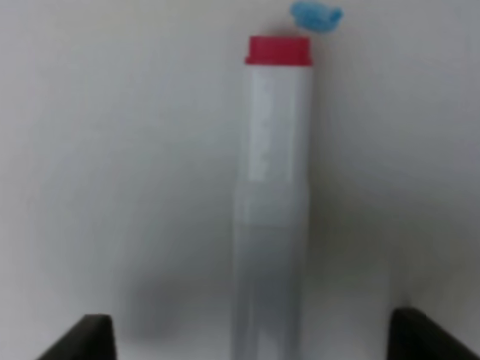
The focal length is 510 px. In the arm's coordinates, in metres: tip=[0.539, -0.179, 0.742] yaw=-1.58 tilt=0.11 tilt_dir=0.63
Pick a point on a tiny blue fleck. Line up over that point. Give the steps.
Tiny blue fleck: at (316, 14)
Going straight down, the gripper lands at: (255, 326)
Offset right in the picture ≈ 0.013 m
Offset up in the picture ≈ 0.072 m
Picture right, in the arm's axes = (cos(yaw), sin(yaw)) = (cos(-1.58), sin(-1.58)) = (-0.009, -1.000)
Picture up, in the arm's axes = (-sin(yaw), cos(yaw)) = (1.000, -0.009)
Move = offset right · picture right + offset up · picture up = 0.013 · (-0.009, -1.000) + 0.072 · (1.000, -0.009) = (0.072, -0.014) m
Target = tip + move = (0.539, -0.179) + (0.072, -0.014) = (0.611, -0.193) m
Length of the move = √(0.072² + (-0.014)²) = 0.073 m
Lined up to begin with (within 0.02 m)? 0.073 ≥ 0.02, so no
